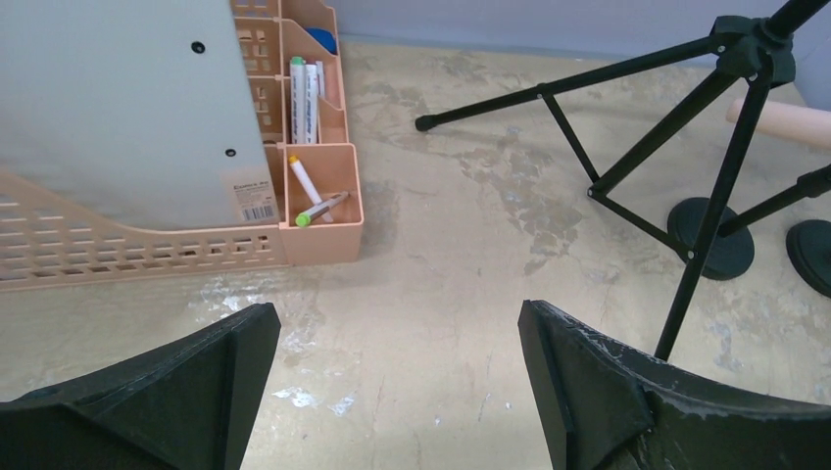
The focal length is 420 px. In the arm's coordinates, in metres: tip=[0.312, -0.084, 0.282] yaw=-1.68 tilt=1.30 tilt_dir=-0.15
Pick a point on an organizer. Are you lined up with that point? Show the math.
Organizer: at (65, 247)
Going straight down, the gripper lands at: (359, 397)
Gap right in the image ≈ -0.233 m
Gap up in the image ≈ 0.092 m
Image right, in the arm's axes = (cos(yaw), sin(yaw)) = (cos(-1.68), sin(-1.68)) = (-0.109, -0.994)
Image up, in the arm's axes = (-sin(yaw), cos(yaw)) = (0.994, -0.109)
Move = gap right × image right + gap up × image up = -0.233 × (-0.109, -0.994) + 0.092 × (0.994, -0.109) = (0.117, 0.222) m
Target = tip + move = (0.312, -0.084) + (0.117, 0.222) = (0.429, 0.138) m
Distance to move = √(0.117² + 0.222²) = 0.251 m
Lined up (within 0.02 m)? 0.251 ≥ 0.02, so no
